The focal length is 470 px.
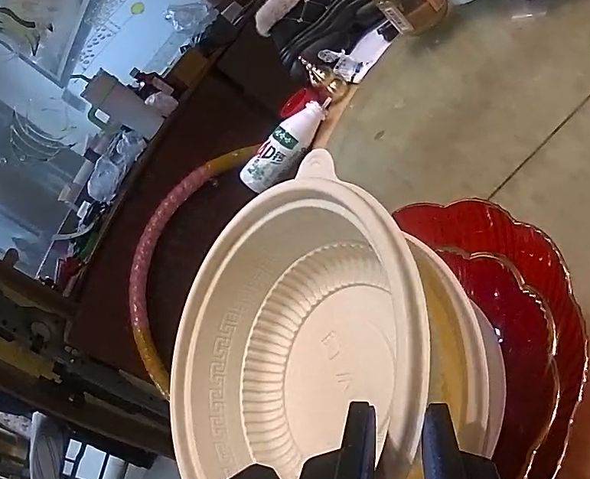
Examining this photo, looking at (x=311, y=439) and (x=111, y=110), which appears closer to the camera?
(x=311, y=439)

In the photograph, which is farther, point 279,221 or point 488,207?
point 488,207

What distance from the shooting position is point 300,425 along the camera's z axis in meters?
0.192

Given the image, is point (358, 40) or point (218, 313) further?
point (358, 40)

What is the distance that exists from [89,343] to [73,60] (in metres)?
0.846

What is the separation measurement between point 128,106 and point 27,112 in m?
0.325

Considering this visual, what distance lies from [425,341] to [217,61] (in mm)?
1450

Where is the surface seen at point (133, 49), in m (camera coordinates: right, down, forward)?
(-0.551, -0.624, 1.401)

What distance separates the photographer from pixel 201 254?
1.282 m

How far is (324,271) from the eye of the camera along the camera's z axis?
7.83 inches

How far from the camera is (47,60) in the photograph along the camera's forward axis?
123.6 centimetres

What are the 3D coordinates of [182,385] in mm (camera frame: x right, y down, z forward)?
(-54, 65, 206)

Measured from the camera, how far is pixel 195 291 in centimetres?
21.5

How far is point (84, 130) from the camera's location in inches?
51.86

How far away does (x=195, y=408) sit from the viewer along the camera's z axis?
0.202 m

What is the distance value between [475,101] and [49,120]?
1267mm

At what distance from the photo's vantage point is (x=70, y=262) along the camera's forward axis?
1.198 metres
